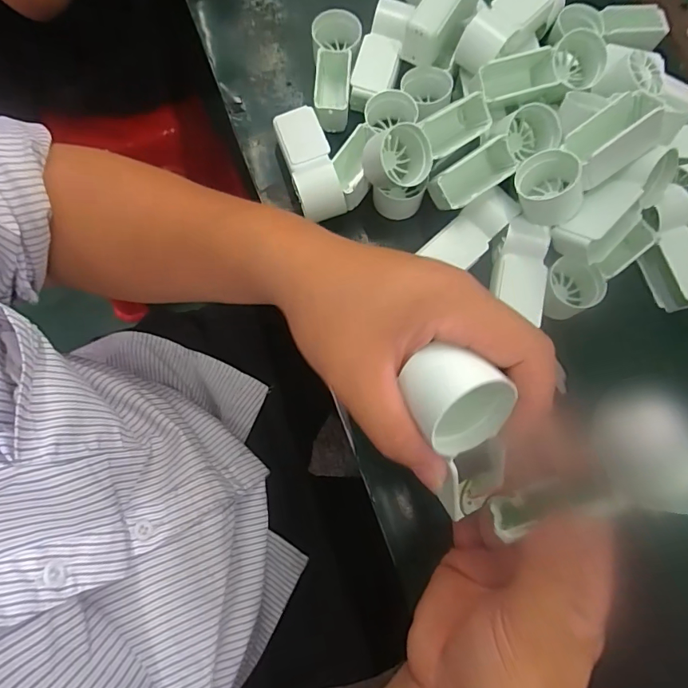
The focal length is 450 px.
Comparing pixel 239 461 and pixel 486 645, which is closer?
pixel 486 645

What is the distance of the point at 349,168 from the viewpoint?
0.36m

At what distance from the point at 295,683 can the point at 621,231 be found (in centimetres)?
47.8

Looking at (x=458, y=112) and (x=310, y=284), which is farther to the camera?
(x=458, y=112)

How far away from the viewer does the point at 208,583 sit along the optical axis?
27.8 centimetres

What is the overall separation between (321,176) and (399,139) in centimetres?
6.2

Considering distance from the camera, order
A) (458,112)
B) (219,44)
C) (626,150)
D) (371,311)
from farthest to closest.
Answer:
(219,44) → (458,112) → (626,150) → (371,311)

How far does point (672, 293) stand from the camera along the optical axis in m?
0.32

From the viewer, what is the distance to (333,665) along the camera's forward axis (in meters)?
0.41

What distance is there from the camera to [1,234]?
0.23m

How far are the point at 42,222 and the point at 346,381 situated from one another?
0.20 meters

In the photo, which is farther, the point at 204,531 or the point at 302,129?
the point at 302,129

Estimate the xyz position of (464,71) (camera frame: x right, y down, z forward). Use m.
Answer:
(0.097, -0.221, 0.357)

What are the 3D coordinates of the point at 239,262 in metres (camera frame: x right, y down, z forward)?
(-0.053, -0.041, 0.225)

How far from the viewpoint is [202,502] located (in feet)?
0.96

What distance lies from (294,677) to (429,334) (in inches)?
15.68

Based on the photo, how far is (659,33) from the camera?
1.197 feet

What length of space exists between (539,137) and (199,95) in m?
0.58

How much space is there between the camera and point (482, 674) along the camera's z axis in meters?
0.19

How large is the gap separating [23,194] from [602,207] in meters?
0.35

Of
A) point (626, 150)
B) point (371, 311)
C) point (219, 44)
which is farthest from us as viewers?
point (219, 44)

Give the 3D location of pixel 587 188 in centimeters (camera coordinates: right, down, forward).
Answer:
(16.5, -10.5, 29.9)

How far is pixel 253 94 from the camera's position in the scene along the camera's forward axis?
0.38 metres
